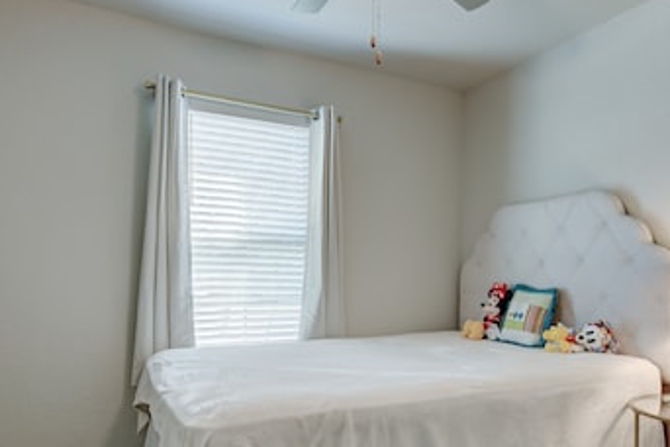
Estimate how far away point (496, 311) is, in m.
3.355
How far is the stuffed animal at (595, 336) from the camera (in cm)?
272.1
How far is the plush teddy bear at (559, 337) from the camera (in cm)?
279.0
